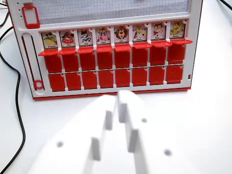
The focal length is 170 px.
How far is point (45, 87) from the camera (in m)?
0.331
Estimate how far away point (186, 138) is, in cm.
30.2
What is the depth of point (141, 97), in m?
0.337
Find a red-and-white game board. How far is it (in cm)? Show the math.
Location: (107, 35)
Opposite edges: (15, 32), (198, 32)
Span in the image = 198 - 15 = 183 px
Actual span ≈ 30.8 cm
Depth = focal length × actual span / span in the image = 170 × 30.8 / 183 = 28.6 cm
